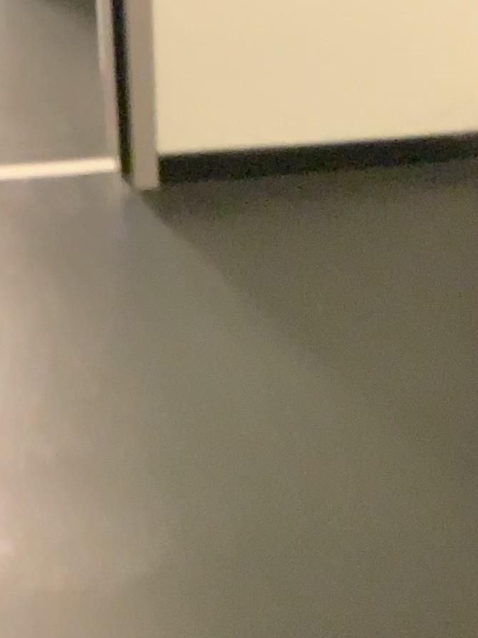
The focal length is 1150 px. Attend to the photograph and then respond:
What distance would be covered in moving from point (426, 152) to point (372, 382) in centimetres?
68

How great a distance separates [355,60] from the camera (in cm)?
182

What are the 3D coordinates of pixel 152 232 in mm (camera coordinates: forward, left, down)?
(1700, 125, -124)

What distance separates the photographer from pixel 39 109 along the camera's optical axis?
2.13 meters

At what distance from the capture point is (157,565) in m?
1.08

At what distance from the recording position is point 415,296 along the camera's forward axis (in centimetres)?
155

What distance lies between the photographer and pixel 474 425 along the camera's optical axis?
4.22ft

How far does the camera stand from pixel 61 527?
3.68 feet

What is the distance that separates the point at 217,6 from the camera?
1726 millimetres

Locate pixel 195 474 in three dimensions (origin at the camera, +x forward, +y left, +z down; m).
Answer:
(1.20, 0.05, 0.16)

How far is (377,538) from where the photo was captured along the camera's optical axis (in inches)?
43.8

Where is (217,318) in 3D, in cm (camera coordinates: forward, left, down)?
(149, 3, 0)

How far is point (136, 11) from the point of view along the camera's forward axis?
5.55 feet
